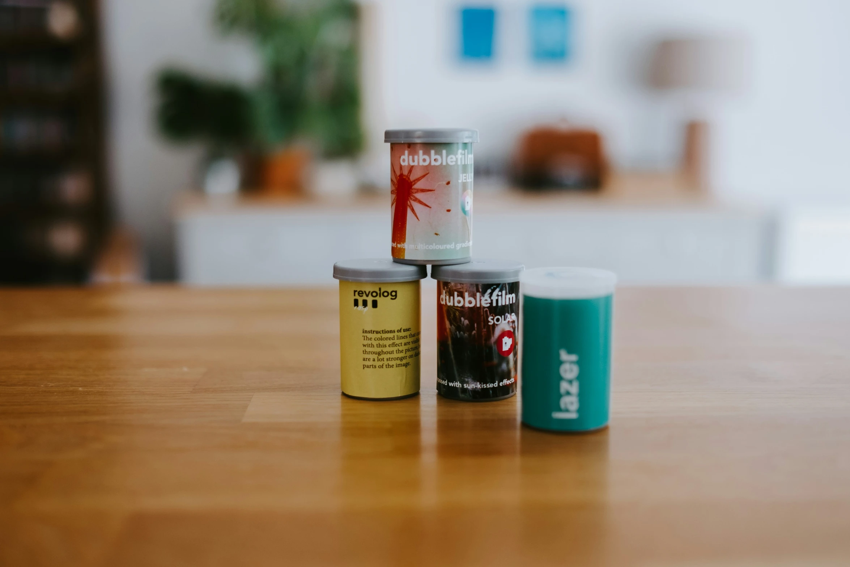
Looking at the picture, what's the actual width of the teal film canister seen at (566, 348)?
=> 29 mm.
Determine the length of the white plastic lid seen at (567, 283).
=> 32 mm.
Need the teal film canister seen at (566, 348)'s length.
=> 53 mm.
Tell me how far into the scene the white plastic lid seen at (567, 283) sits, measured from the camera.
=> 381 mm.
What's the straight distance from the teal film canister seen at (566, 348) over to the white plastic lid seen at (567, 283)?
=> 21 mm.
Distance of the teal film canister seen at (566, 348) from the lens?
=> 383 mm.
